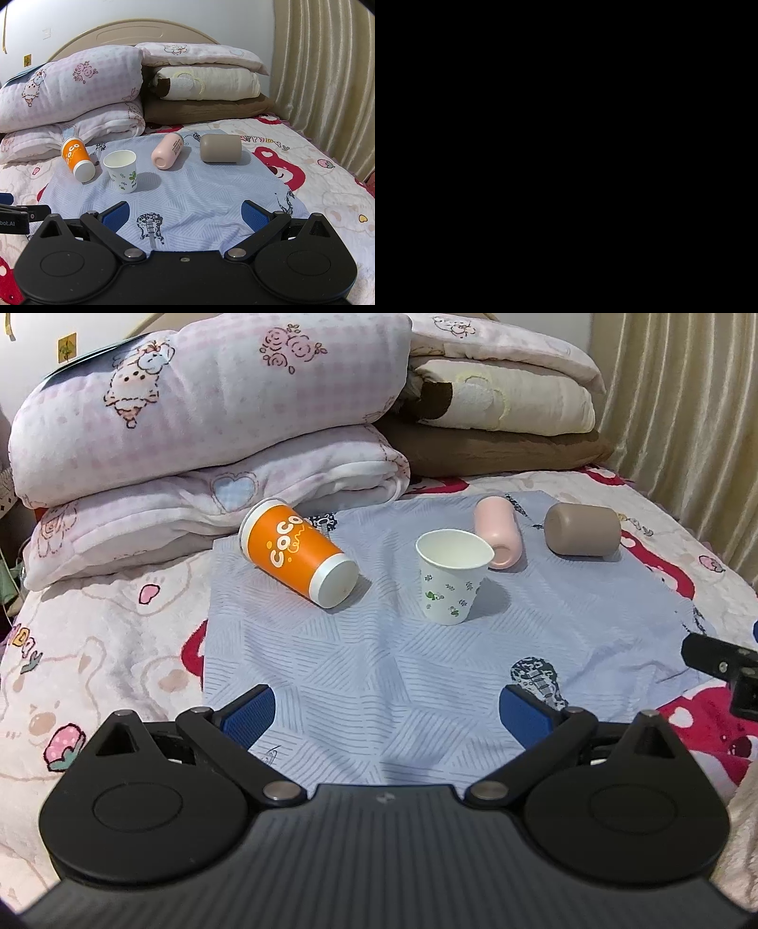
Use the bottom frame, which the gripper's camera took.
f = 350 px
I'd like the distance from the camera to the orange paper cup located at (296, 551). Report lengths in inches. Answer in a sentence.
The orange paper cup located at (296, 551) is at a depth of 14.0 inches.
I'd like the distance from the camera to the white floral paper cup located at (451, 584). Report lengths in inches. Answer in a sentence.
The white floral paper cup located at (451, 584) is at a depth of 12.8 inches.
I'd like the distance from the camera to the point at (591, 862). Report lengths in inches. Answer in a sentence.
The point at (591, 862) is at a depth of 1.4 inches.
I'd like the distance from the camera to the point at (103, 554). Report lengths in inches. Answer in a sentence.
The point at (103, 554) is at a depth of 15.0 inches.
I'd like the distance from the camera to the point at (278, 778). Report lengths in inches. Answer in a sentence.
The point at (278, 778) is at a depth of 2.5 inches.
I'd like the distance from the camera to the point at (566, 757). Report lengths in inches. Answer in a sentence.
The point at (566, 757) is at a depth of 2.7 inches.
